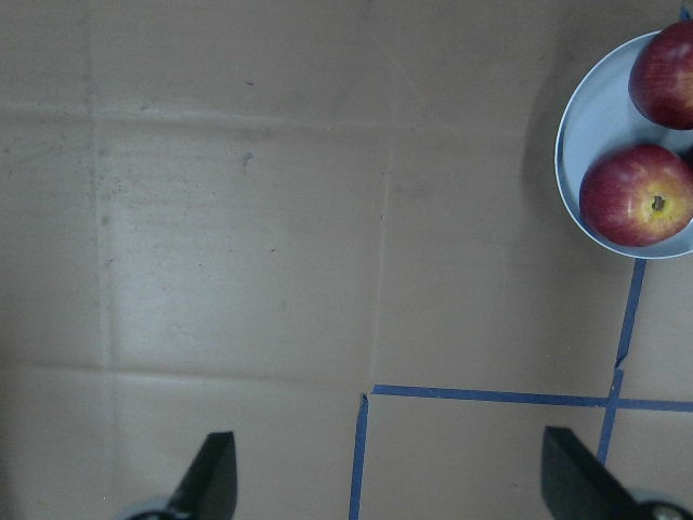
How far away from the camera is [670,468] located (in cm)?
49.7

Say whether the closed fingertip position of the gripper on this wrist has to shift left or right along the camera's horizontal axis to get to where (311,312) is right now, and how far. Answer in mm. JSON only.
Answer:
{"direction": "left", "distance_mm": 49}

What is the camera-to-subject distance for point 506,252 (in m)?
0.45

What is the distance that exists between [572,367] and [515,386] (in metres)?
0.06

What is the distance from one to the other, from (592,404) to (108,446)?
0.47 meters

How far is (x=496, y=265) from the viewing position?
449 millimetres

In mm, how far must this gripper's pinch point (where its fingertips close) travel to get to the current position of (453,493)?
396

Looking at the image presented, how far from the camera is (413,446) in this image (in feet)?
1.61

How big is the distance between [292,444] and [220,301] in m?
0.16

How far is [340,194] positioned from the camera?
43.5cm

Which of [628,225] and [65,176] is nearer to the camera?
[628,225]

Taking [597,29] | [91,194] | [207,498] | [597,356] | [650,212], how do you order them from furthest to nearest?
[597,356]
[91,194]
[597,29]
[650,212]
[207,498]

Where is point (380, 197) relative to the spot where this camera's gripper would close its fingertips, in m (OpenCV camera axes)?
(0.013, -0.111, 0.276)

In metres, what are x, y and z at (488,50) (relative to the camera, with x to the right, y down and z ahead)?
(0.111, -0.169, 0.409)

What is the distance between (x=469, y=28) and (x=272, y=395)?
36.8cm

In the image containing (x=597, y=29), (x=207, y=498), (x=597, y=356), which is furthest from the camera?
(x=597, y=356)

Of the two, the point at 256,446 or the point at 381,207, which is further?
the point at 256,446

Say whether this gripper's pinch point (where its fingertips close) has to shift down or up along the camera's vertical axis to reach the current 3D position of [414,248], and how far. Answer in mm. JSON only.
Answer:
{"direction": "up", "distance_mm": 67}

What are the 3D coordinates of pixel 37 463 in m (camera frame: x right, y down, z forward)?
(-0.314, 0.205, 0.494)

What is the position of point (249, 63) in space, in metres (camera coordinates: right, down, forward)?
(-0.085, -0.159, 0.411)

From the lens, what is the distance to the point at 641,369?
47.2 centimetres

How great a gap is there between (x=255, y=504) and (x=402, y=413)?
0.18m

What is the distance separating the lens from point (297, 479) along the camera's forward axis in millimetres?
499

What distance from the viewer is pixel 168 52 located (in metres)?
0.41

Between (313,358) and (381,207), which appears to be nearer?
(381,207)

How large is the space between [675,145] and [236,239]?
0.38 metres

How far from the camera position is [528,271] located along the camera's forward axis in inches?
17.73
